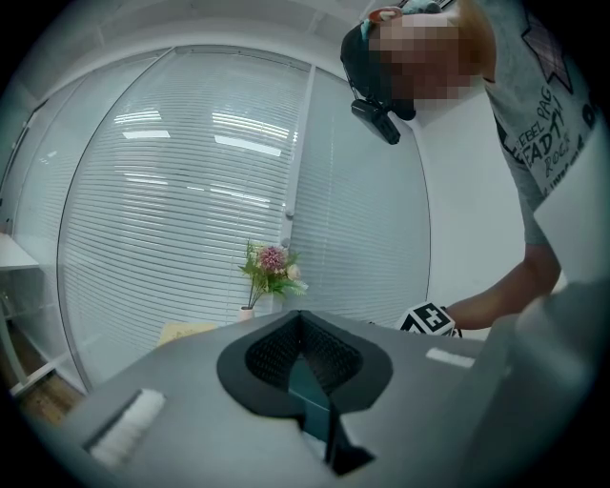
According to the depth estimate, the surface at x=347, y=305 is 59.1 cm from the camera.
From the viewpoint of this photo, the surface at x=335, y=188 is 60.3 cm away.
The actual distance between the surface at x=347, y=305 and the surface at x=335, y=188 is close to 52.2 cm.
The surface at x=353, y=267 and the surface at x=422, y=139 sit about 170.4 cm from each other.
